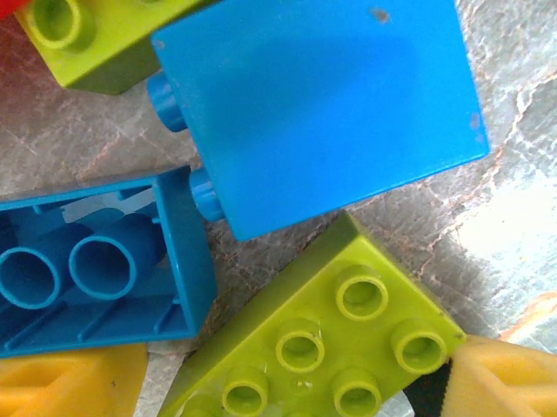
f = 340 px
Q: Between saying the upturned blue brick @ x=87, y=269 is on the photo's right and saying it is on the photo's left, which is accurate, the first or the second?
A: the second
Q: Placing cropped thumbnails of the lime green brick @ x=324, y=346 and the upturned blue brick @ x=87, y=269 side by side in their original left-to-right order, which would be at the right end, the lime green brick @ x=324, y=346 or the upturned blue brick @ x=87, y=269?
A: the lime green brick
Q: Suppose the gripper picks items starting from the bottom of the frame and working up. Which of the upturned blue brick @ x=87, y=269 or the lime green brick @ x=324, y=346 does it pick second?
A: the upturned blue brick
